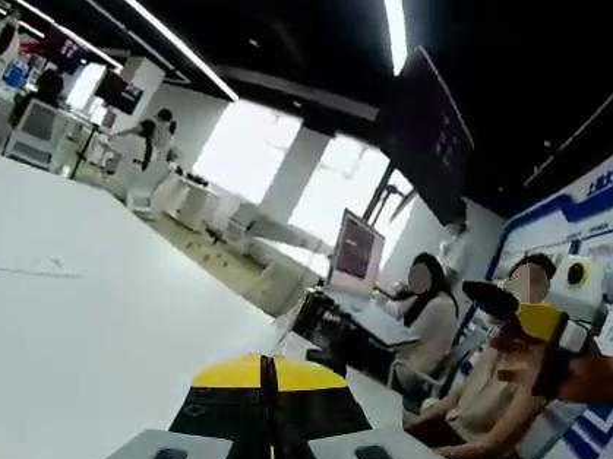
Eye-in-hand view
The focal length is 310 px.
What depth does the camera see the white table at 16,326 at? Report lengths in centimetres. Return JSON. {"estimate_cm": 20.8}
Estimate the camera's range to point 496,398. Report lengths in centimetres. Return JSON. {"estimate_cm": 70.7}
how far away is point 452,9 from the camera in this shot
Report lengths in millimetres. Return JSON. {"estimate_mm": 1595}
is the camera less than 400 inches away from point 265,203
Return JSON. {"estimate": true}
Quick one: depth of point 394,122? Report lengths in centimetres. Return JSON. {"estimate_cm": 74.8}
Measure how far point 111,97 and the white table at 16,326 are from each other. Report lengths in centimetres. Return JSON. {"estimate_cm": 351.7}
